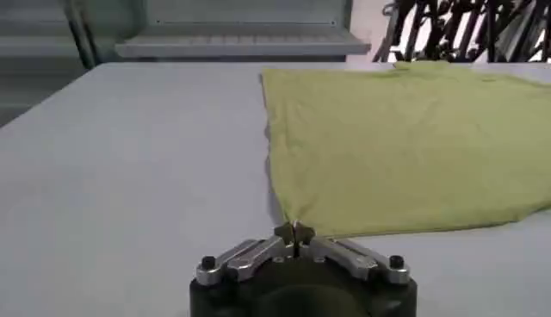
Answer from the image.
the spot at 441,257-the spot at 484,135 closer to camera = spot at 441,257
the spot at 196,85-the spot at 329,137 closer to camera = spot at 329,137
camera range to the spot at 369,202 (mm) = 251
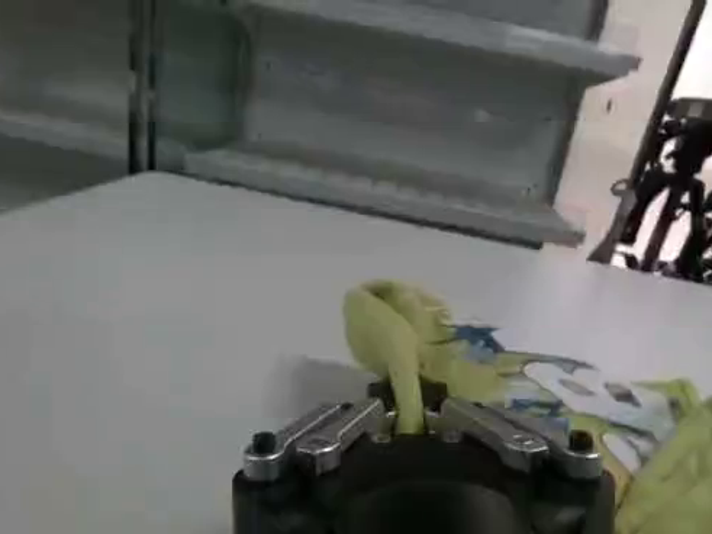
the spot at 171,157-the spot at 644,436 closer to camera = spot at 644,436
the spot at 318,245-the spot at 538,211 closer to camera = spot at 318,245
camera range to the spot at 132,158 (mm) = 990
